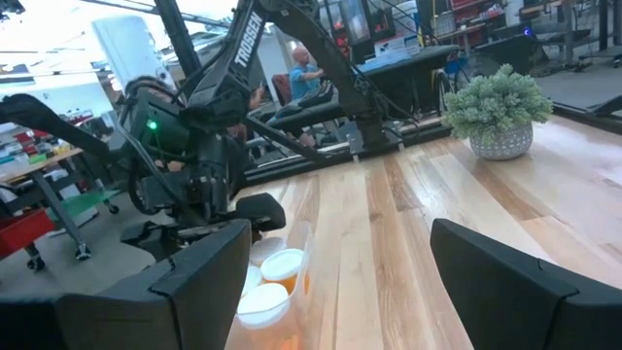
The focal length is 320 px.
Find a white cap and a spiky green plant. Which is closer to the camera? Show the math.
White cap: pixel (282, 265), depth ≈ 30.3 cm
Spiky green plant: pixel (501, 102), depth ≈ 45.1 cm
Depths: 30.3 < 45.1
Closer: white cap
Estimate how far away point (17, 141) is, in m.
2.996
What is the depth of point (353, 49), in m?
1.432
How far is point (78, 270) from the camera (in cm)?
278.6
